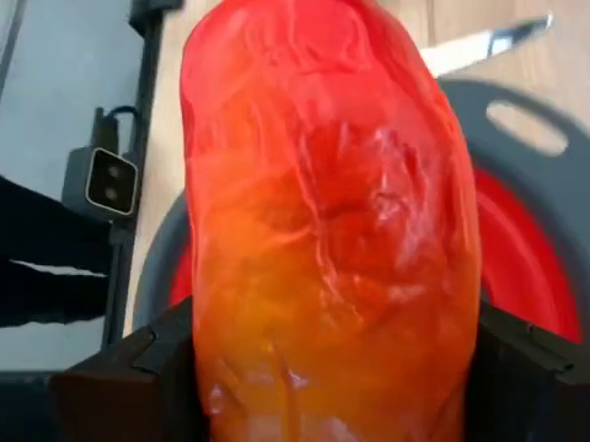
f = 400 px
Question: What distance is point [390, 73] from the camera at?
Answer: About 2.8 inches.

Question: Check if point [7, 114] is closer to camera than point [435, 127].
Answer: No.

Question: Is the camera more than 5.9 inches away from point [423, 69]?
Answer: No.

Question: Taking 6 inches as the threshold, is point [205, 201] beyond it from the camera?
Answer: No.

